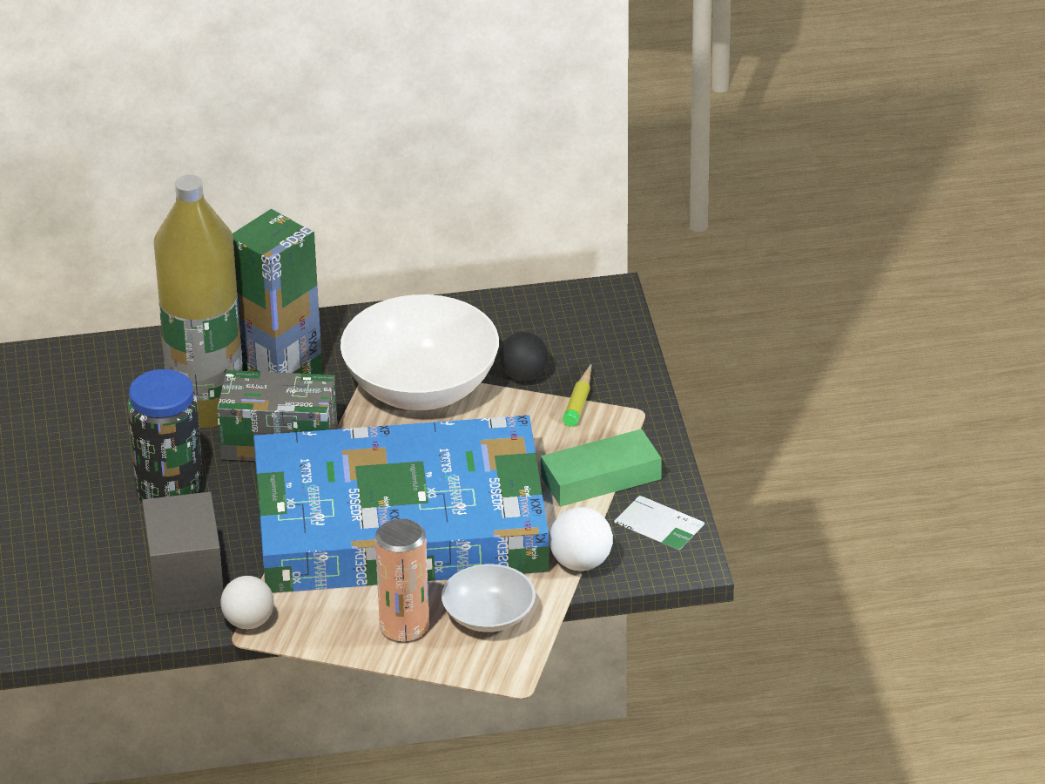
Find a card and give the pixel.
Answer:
(659, 523)

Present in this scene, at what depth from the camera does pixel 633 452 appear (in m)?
4.497

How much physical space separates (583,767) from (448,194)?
90.9 centimetres

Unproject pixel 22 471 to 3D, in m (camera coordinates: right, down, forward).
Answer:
(-0.561, 0.089, 4.537)

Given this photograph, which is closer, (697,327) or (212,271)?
(212,271)

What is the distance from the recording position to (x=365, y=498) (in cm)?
440.3

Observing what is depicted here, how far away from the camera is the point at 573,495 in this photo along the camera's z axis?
176.02 inches

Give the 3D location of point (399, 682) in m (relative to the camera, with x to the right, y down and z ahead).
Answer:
(-0.162, 0.382, 5.321)

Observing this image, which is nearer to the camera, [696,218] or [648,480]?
[648,480]

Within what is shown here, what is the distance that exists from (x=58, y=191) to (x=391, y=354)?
443 mm

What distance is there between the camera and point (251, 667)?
17.262 ft

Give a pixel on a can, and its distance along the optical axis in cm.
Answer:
(402, 579), 424.5 cm

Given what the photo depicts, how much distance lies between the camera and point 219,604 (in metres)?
4.351

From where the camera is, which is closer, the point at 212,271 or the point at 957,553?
the point at 212,271

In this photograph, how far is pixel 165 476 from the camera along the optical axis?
175.03 inches

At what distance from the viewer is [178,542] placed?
4309 mm

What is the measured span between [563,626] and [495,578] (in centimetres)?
95.9

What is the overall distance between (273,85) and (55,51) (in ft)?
0.850

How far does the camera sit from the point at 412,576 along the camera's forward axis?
424.6 centimetres
